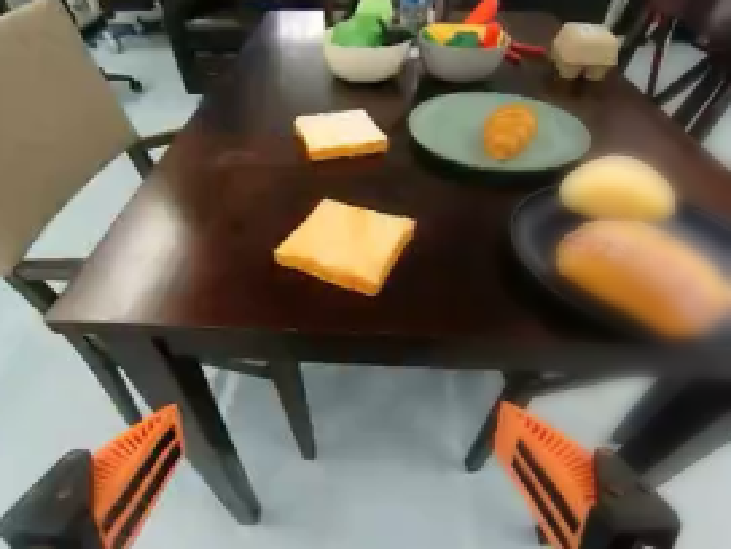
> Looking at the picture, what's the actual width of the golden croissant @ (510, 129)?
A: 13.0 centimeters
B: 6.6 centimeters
B
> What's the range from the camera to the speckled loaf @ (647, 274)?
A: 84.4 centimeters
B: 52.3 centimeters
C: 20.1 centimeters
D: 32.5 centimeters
D
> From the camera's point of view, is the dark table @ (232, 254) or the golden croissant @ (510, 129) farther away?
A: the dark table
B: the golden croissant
B
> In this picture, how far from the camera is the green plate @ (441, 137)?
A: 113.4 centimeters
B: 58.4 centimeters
B
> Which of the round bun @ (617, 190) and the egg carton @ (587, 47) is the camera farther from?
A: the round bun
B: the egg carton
B
